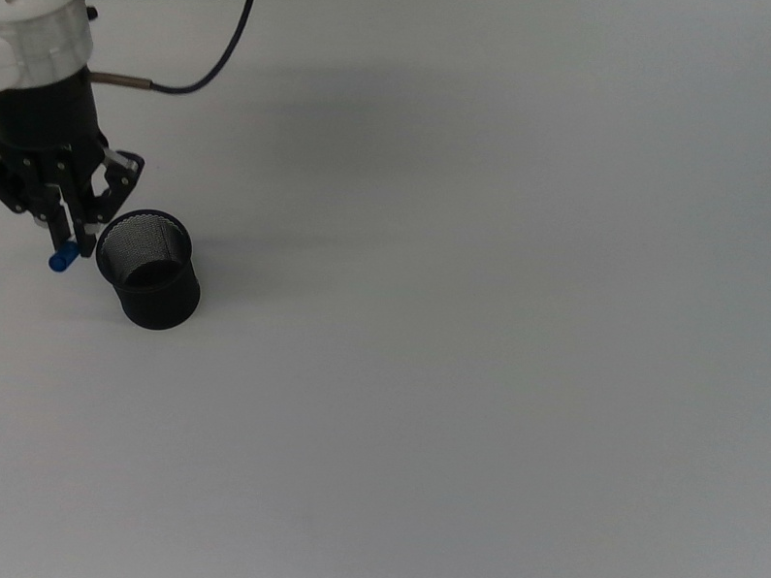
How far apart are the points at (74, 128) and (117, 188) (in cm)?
6.3
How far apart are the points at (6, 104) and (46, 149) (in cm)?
4.1
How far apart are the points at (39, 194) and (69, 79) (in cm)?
10.2
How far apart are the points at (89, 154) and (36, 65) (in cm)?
9.5
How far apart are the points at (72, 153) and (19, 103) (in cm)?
6.7
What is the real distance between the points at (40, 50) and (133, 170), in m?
0.126
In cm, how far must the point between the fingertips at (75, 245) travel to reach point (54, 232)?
2.8
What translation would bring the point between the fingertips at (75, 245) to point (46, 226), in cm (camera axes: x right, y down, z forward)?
-1.6, -1.4, -2.3
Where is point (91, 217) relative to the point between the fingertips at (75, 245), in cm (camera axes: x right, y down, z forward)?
2.5, -1.9, -3.7
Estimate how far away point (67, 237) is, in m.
0.726
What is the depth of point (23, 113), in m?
0.580
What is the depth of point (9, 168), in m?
0.673
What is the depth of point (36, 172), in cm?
64.5
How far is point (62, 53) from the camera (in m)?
0.554
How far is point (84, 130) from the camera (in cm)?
61.4
